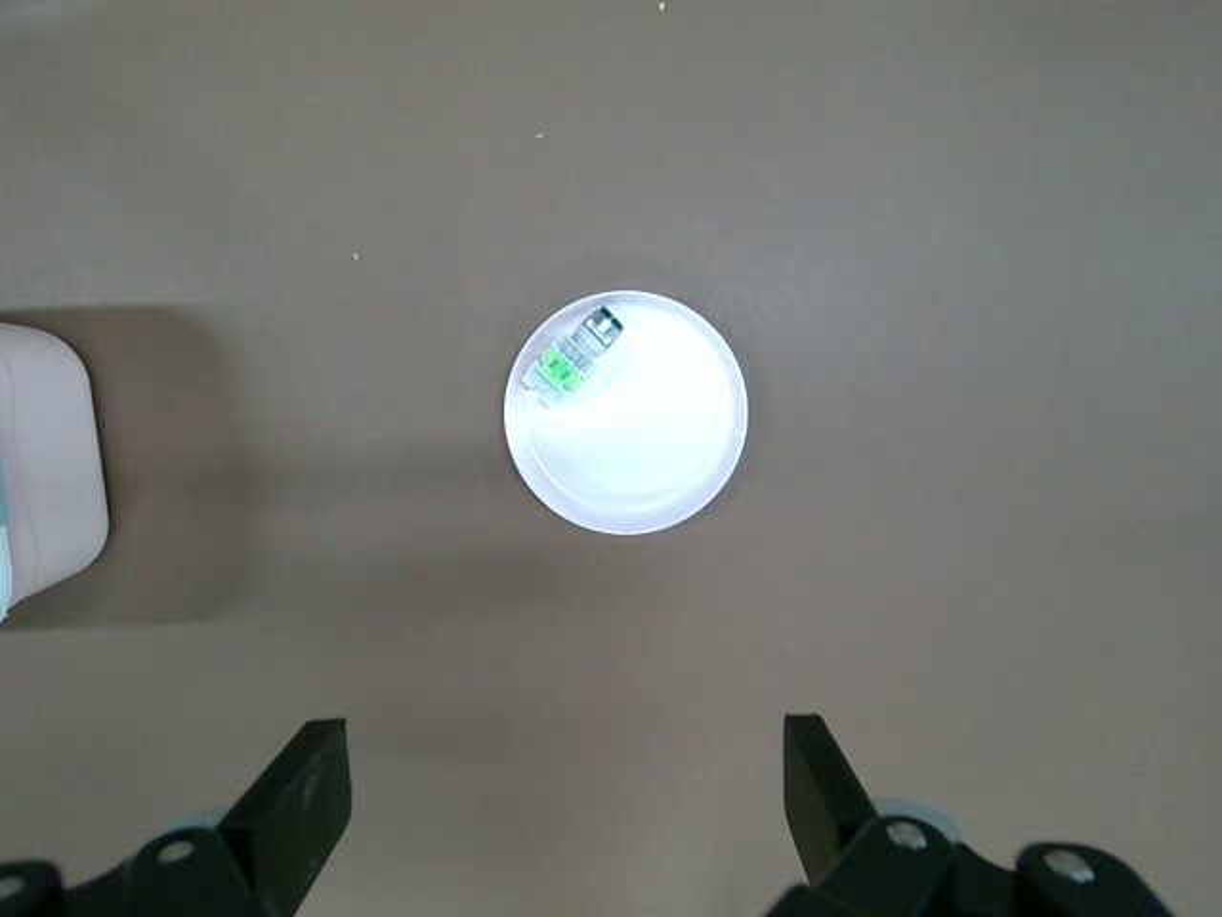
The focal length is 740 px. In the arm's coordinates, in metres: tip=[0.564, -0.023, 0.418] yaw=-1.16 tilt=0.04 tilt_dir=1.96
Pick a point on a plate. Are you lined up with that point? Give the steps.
Plate: at (625, 459)
Going straight down, the gripper lands at: (620, 476)
Error right in the image ~ 0.003 m
Error up in the image ~ 0.013 m
Image right, in the arm's axes = (cos(yaw), sin(yaw)) = (cos(-1.16), sin(-1.16)) = (0.399, -0.917)
Image up, in the arm's axes = (-sin(yaw), cos(yaw)) = (0.917, 0.399)
Move = error right * image right + error up * image up = 0.003 * (0.399, -0.917) + 0.013 * (0.917, 0.399) = (0.013, 0.002) m
Target = tip + move = (0.564, -0.023) + (0.013, 0.002) = (0.577, -0.021) m
Distance to move = sqrt(0.013**2 + 0.002**2) = 0.013 m
Lined up (within 0.02 m)? 0.013 < 0.02, so yes
